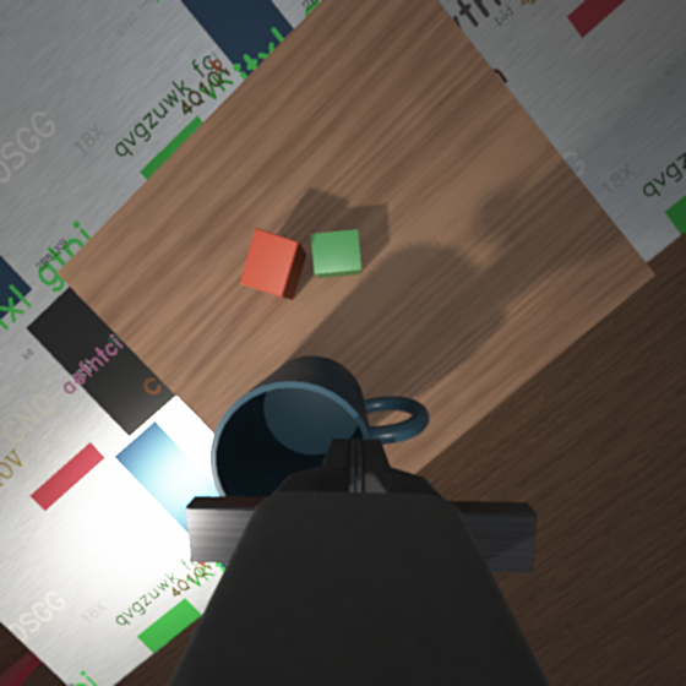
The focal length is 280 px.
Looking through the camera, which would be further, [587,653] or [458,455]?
[587,653]

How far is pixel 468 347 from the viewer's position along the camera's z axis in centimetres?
21.6

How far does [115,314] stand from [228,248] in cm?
10.2

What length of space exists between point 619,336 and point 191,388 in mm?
1490

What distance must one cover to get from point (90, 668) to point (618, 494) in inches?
66.02

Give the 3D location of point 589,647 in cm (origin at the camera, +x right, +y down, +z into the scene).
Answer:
(108.3, 133.6, 124.0)

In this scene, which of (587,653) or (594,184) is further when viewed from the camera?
(587,653)

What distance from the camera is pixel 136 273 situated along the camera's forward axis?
0.214 meters

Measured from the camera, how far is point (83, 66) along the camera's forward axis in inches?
7.92

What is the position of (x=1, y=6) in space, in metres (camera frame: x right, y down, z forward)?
(-0.239, -0.236, 0.198)

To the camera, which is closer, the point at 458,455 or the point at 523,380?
the point at 523,380

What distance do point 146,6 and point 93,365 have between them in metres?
0.260

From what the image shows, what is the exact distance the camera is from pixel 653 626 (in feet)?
4.021

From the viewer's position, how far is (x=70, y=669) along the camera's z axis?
250 millimetres

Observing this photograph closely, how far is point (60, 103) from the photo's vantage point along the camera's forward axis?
0.669 feet

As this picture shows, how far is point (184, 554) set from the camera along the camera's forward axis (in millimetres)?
238

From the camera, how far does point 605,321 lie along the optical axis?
1.100 meters

